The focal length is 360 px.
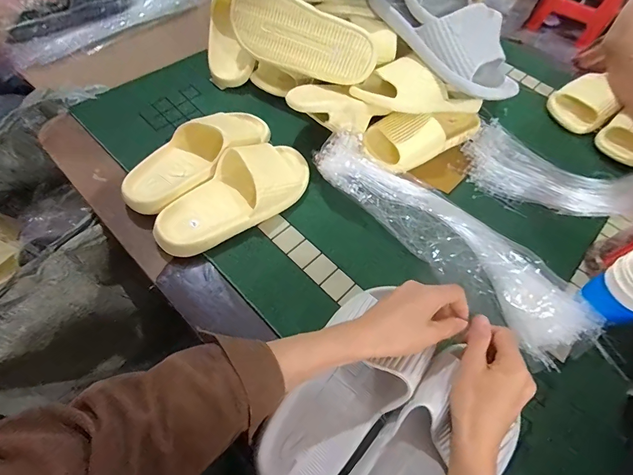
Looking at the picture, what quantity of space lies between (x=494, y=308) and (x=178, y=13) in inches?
36.01

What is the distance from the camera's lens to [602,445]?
429mm

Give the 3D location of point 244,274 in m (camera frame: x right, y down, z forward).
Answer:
(-0.099, 0.050, 0.469)

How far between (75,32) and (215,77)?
1.092 feet

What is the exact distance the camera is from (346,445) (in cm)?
36.2

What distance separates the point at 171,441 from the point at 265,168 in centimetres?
34.3

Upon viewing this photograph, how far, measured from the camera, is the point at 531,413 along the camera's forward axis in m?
0.446

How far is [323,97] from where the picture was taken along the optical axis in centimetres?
56.2

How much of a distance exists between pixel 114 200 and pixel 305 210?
0.954ft

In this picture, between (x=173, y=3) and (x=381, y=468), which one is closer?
(x=381, y=468)

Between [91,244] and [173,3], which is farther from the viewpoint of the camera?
[173,3]

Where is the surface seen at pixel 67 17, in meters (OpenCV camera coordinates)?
(-0.498, -0.440, 0.658)

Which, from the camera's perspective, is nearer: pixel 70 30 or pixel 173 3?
pixel 70 30

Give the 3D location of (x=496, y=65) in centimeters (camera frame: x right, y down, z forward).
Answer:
(28.4, -27.6, 60.4)

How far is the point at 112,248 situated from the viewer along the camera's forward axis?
1.640ft

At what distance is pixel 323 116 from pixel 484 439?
443mm

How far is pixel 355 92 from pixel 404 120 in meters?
0.095

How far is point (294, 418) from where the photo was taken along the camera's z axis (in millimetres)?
367

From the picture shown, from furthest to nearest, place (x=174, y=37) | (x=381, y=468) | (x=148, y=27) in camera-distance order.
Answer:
(x=174, y=37)
(x=148, y=27)
(x=381, y=468)

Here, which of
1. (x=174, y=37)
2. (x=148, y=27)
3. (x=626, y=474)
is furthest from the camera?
(x=174, y=37)

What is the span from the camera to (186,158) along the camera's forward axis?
512 millimetres

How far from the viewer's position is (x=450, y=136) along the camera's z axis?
65.2 cm

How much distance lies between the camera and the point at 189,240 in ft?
1.489
